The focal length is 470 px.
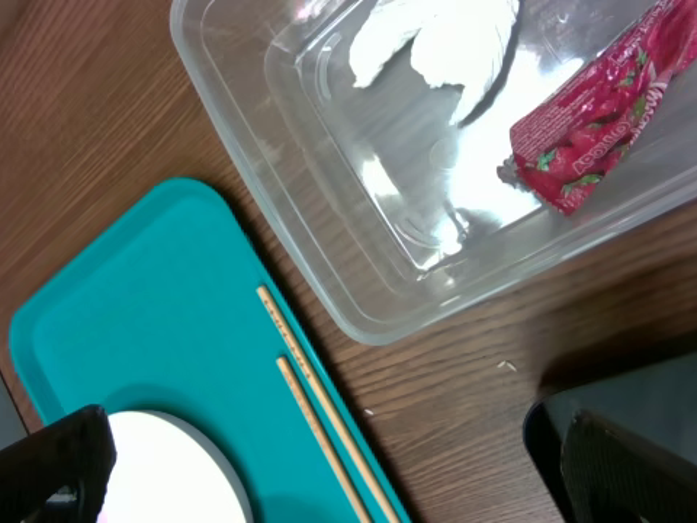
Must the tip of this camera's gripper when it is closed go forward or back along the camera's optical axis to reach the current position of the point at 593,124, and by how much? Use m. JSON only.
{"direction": "forward", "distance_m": 0.126}

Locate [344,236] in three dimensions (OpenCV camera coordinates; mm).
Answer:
(-2, -16, 292)

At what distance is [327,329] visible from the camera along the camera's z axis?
1.075 feet

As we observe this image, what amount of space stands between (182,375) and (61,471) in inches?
12.72

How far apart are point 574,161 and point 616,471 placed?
16.3cm

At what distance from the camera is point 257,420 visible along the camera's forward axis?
0.36 metres

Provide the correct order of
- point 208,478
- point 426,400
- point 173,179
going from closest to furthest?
point 426,400 < point 173,179 < point 208,478

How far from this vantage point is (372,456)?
1.058 feet

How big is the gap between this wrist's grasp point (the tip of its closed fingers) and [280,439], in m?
0.28

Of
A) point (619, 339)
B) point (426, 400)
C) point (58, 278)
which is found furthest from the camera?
point (58, 278)

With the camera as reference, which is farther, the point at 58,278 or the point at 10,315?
the point at 10,315

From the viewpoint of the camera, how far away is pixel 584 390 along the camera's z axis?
268mm

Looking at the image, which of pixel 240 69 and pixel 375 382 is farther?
pixel 375 382

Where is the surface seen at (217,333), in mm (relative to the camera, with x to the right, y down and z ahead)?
(-102, 56, 362)

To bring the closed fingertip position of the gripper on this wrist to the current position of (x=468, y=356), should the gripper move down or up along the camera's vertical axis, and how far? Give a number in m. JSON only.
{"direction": "down", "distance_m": 0.025}

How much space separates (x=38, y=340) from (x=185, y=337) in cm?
18.4

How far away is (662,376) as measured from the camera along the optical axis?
0.25m

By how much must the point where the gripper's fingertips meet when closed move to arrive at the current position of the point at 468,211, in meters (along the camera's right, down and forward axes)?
(0.073, -0.064, 0.184)

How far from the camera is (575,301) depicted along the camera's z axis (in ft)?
0.87

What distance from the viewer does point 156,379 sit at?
1.291 feet

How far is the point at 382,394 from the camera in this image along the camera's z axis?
32.1cm

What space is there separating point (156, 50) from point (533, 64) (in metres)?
0.26

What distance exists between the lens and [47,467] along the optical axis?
0.240ft

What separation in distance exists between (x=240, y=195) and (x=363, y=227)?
99mm

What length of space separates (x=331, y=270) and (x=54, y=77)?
30.6 centimetres

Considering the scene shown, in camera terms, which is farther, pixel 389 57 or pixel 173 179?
pixel 173 179

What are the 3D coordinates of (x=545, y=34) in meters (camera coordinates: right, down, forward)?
(0.103, -0.119, 0.246)
